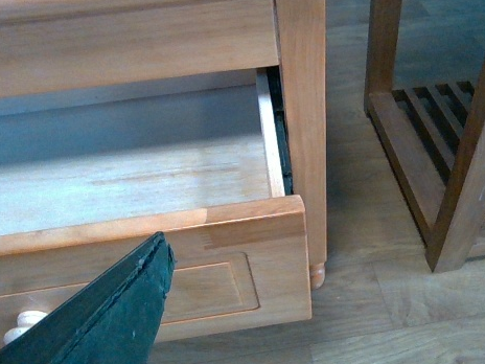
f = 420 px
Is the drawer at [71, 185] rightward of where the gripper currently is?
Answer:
No.
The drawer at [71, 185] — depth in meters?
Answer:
0.404
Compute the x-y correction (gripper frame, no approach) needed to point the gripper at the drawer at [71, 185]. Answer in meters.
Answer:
left: 0.230 / down: 0.163
